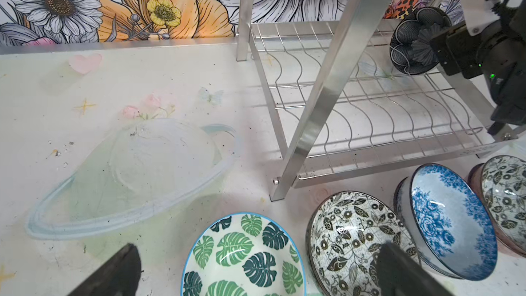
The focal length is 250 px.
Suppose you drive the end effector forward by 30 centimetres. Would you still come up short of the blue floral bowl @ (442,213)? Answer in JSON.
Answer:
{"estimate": false}
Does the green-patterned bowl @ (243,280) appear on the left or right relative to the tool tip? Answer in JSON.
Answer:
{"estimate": "left"}
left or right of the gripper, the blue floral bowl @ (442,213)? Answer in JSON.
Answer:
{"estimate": "right"}
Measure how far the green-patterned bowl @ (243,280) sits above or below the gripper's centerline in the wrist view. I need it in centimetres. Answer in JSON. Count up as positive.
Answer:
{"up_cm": -19.1}
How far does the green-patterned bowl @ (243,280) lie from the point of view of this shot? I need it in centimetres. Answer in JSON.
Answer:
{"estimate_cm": 28.0}
